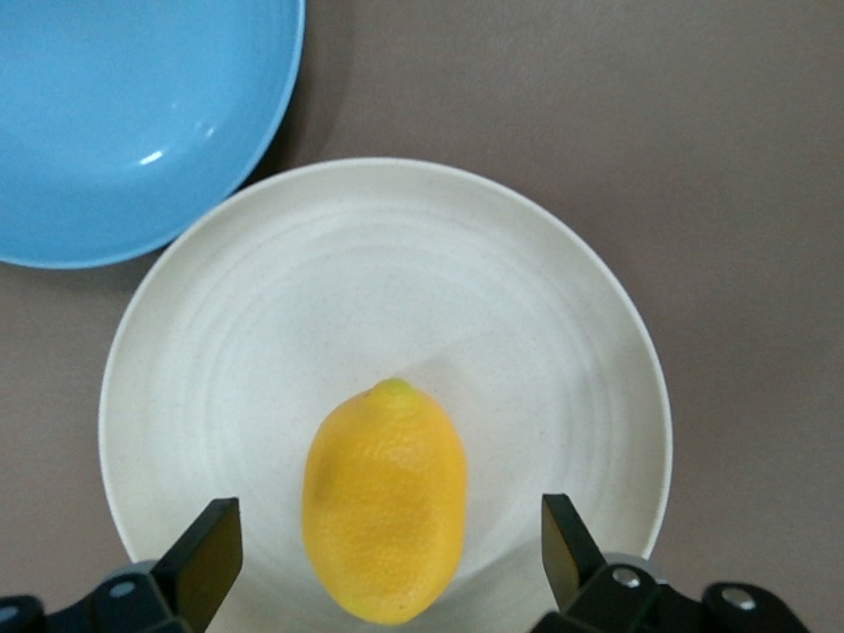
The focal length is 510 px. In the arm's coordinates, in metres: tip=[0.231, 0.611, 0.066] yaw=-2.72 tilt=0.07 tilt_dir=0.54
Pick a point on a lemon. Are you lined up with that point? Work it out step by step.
Lemon: pixel (385, 468)
Spot straight below the gripper: (396, 485)
Error right in the picture ~ -0.004 m
Error up in the picture ~ 0.006 m
Picture right, in the arm's axes = (cos(yaw), sin(yaw)) = (cos(-2.72), sin(-2.72)) = (-0.912, -0.409)
Picture up, in the arm's axes = (-sin(yaw), cos(yaw)) = (0.409, -0.912)
Move = error right * picture right + error up * picture up = -0.004 * (-0.912, -0.409) + 0.006 * (0.409, -0.912) = (0.006, -0.004) m
Goal = tip + move = (0.231, 0.611) + (0.006, -0.004) = (0.237, 0.607) m
Distance to move = sqrt(0.006**2 + (-0.004)**2) = 0.007 m
Lined up (within 0.02 m)? 0.007 < 0.02, so yes
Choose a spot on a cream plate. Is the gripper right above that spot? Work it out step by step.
Cream plate: pixel (344, 276)
Spot straight below the gripper: (396, 485)
Error right in the picture ~ -0.024 m
Error up in the picture ~ 0.071 m
Picture right, in the arm's axes = (cos(yaw), sin(yaw)) = (cos(-2.72), sin(-2.72)) = (-0.912, -0.409)
Picture up, in the arm's axes = (-sin(yaw), cos(yaw)) = (0.409, -0.912)
Move = error right * picture right + error up * picture up = -0.024 * (-0.912, -0.409) + 0.071 * (0.409, -0.912) = (0.051, -0.055) m
Goal = tip + move = (0.231, 0.611) + (0.051, -0.055) = (0.282, 0.556) m
Distance to move = sqrt(0.051**2 + (-0.055)**2) = 0.075 m
Lined up (within 0.02 m)? 0.075 >= 0.02, so no
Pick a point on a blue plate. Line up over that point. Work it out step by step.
Blue plate: pixel (141, 106)
Spot straight below the gripper: (396, 485)
Error right in the picture ~ -0.106 m
Error up in the picture ~ 0.142 m
Picture right, in the arm's axes = (cos(yaw), sin(yaw)) = (cos(-2.72), sin(-2.72)) = (-0.912, -0.409)
Picture up, in the arm's axes = (-sin(yaw), cos(yaw)) = (0.409, -0.912)
Move = error right * picture right + error up * picture up = -0.106 * (-0.912, -0.409) + 0.142 * (0.409, -0.912) = (0.155, -0.086) m
Goal = tip + move = (0.231, 0.611) + (0.155, -0.086) = (0.386, 0.525) m
Distance to move = sqrt(0.155**2 + (-0.086)**2) = 0.177 m
Already lined up (within 0.02 m)? 0.177 >= 0.02, so no
